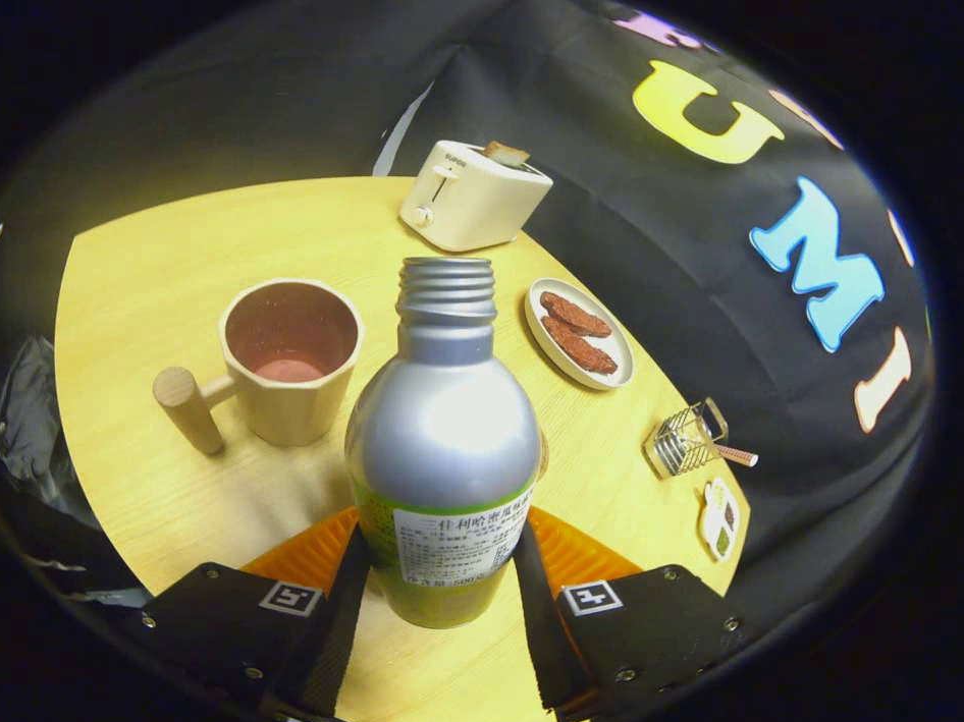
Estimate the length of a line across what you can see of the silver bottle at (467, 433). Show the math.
Real size ~ 5.7 cm
Edges: (347, 462), (535, 417)
Apparent size = sqrt((535 - 347)**2 + (462 - 417)**2) = 193 px
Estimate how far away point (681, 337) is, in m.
0.557
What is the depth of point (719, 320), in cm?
48.1
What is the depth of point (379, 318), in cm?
33.3
